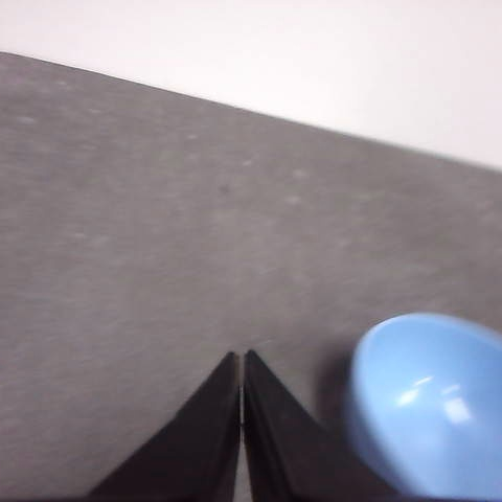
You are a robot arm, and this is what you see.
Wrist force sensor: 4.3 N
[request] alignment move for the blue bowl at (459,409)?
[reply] right 13 centimeters and down 12 centimeters
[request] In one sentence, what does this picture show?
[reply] The picture shows a robot's dark gripper fingers over a grey surface, next to a light blue bowl.
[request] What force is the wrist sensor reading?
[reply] 4.3 N
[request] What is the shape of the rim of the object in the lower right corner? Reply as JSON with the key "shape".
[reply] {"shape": "round"}
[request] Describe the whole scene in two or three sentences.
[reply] A light blue, shiny bowl sits at the lower right on a grey surface, partly cut off by the edge of the photo. Dark gripper fingers reach in from the bottom, close together. Beyond the grey surface, a plain white area fills the top of the view.
